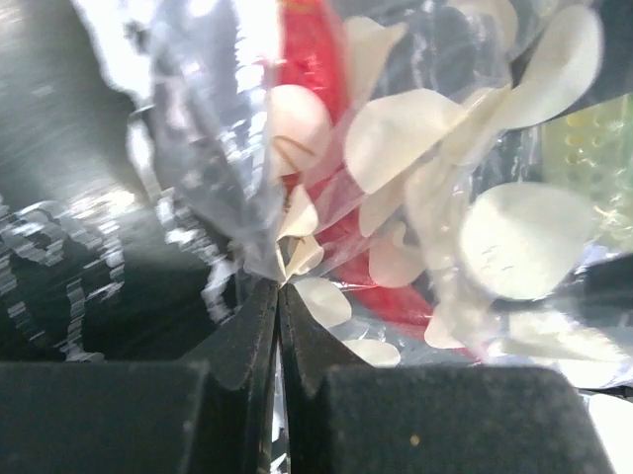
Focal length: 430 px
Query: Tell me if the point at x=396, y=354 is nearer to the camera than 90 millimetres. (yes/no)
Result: no
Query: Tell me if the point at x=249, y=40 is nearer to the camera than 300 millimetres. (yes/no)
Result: yes
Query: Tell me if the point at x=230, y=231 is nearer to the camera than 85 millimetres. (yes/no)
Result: no
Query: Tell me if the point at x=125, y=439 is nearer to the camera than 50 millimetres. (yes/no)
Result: yes
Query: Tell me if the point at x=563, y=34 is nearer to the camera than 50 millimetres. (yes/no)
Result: no
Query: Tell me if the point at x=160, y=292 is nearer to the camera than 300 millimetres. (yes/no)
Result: yes
